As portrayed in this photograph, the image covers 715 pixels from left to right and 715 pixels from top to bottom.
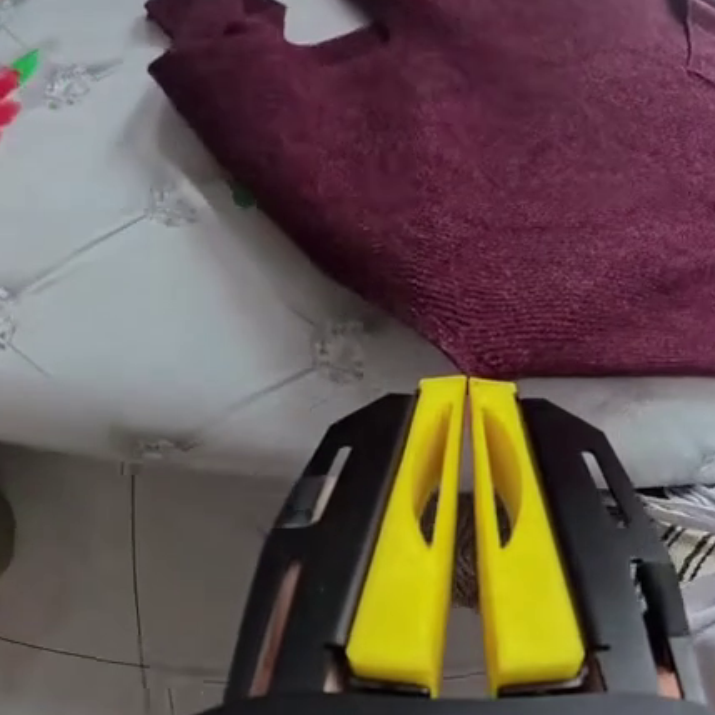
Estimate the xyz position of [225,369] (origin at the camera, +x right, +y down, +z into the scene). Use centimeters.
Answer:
(-6.8, 0.5, 24.3)

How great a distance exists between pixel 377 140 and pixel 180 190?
0.370ft

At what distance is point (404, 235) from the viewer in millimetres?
246

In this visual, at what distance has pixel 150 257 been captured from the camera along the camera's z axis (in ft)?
0.79

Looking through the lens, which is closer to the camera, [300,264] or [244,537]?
[300,264]

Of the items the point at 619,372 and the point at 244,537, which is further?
the point at 244,537

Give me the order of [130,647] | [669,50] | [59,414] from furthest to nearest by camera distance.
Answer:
[130,647], [669,50], [59,414]

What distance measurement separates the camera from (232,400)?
244 mm

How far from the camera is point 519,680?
55 millimetres

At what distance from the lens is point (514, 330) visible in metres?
0.25

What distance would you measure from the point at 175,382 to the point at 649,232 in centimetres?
31.3

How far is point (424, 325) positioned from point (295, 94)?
0.15m

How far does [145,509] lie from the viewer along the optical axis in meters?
0.97

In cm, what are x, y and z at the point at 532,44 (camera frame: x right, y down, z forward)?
(11.3, -23.1, 28.2)

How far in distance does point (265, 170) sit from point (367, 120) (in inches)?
2.62

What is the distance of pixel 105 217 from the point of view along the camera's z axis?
0.786 ft

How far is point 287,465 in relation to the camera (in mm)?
258

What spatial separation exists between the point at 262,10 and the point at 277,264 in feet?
0.57

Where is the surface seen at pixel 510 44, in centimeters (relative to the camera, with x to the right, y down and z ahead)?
(9.5, -22.3, 27.7)

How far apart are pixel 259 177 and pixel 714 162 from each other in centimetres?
37.2

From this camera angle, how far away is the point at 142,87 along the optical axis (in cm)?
25.5

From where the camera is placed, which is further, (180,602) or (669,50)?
(180,602)

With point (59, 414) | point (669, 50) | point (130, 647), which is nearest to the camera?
point (59, 414)
